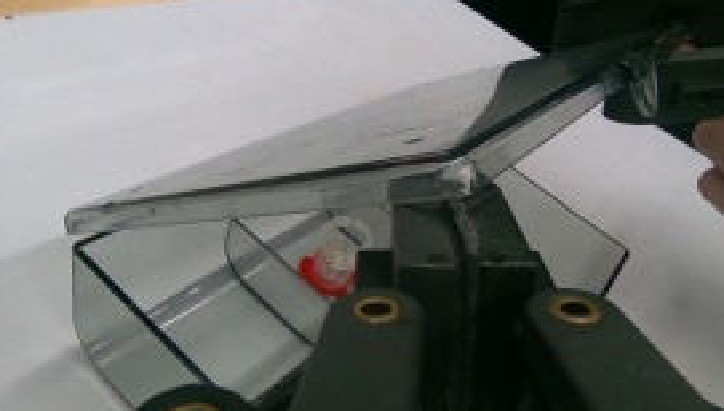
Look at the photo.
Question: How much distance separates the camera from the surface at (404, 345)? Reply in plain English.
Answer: In this image, the depth of the surface at (404, 345) is roughly 6.7 cm.

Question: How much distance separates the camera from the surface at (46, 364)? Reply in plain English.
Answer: In this image, the depth of the surface at (46, 364) is roughly 17.9 cm.

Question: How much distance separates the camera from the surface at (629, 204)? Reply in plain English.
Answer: In this image, the depth of the surface at (629, 204) is roughly 37.9 cm.

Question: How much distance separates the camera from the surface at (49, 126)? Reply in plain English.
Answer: In this image, the depth of the surface at (49, 126) is roughly 25.5 cm.

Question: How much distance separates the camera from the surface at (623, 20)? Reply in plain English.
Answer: In this image, the depth of the surface at (623, 20) is roughly 22.8 cm.

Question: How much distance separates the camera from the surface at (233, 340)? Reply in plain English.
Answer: In this image, the depth of the surface at (233, 340) is roughly 20.6 cm.

